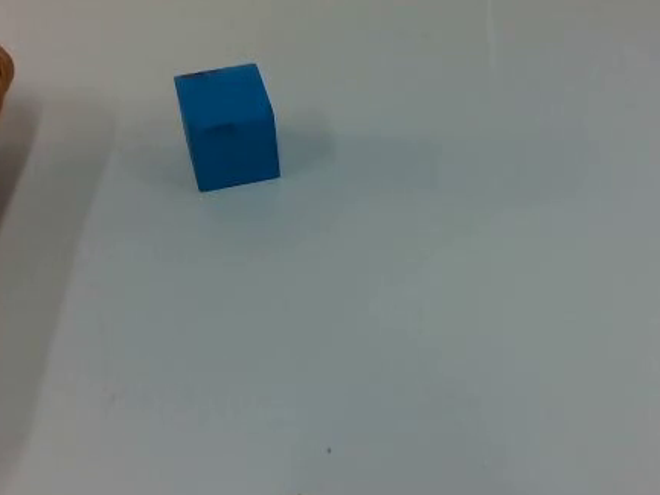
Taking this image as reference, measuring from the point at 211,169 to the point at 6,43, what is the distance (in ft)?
0.716

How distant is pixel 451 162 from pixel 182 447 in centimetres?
24.9

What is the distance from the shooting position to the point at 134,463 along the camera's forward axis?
437 millimetres

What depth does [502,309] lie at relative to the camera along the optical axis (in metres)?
0.495

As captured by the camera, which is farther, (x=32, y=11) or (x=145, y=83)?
(x=32, y=11)

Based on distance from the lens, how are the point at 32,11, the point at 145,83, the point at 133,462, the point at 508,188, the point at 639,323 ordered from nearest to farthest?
1. the point at 133,462
2. the point at 639,323
3. the point at 508,188
4. the point at 145,83
5. the point at 32,11

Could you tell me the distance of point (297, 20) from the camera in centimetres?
68.7

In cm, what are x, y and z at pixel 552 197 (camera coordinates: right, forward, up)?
(13.3, 55.4, 3.0)

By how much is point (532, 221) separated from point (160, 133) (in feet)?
0.792

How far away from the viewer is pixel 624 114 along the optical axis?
60.4 cm

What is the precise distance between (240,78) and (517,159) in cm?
17.6

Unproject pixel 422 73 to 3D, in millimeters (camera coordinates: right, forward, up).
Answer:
(63, 640, 118)

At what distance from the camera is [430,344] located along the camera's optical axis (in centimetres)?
48.0

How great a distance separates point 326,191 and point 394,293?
0.090m

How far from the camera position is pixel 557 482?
42.2cm

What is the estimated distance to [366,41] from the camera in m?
0.667

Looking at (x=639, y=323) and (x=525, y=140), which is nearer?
(x=639, y=323)

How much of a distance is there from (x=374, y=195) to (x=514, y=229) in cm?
8.6

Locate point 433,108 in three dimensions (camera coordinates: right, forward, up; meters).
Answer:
(0.068, 0.615, 0.091)

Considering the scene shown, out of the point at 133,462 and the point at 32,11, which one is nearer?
the point at 133,462

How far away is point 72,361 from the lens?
48.1cm

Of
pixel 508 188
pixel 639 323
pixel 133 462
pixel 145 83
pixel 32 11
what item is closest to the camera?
pixel 133 462

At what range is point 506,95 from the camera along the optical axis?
2.042 feet
